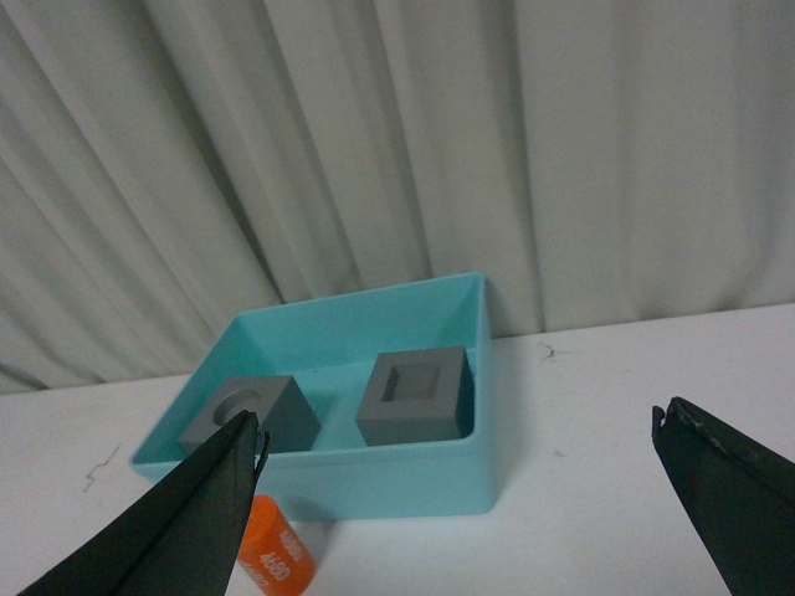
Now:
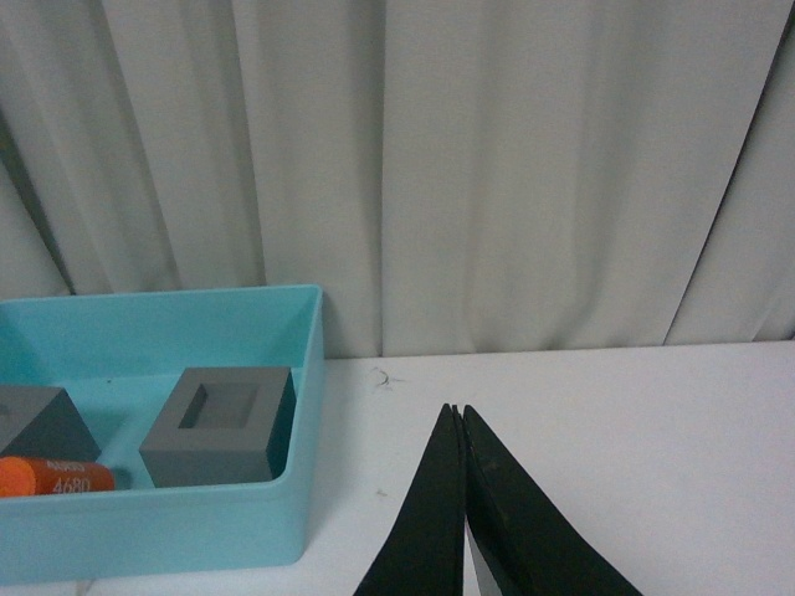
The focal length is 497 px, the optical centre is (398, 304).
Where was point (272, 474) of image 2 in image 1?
[462, 434]
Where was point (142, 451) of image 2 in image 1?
[357, 420]
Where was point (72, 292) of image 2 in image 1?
[283, 301]
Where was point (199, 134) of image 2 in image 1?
[368, 159]
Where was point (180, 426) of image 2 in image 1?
[382, 400]
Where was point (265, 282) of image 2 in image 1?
[433, 275]
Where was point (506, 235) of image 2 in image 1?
[660, 200]
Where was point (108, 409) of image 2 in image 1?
[320, 392]
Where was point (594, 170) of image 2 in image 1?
[755, 118]
